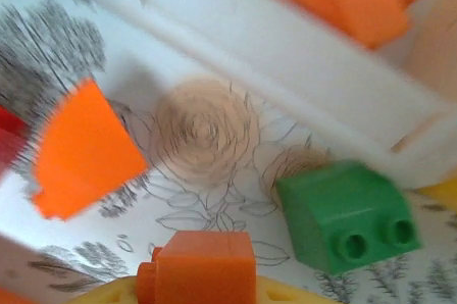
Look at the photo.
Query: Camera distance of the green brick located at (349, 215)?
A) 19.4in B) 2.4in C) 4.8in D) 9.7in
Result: C
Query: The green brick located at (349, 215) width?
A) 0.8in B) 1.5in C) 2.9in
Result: B
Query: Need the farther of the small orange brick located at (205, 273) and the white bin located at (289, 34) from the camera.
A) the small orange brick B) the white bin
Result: B
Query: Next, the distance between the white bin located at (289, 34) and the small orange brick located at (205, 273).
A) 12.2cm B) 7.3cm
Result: B
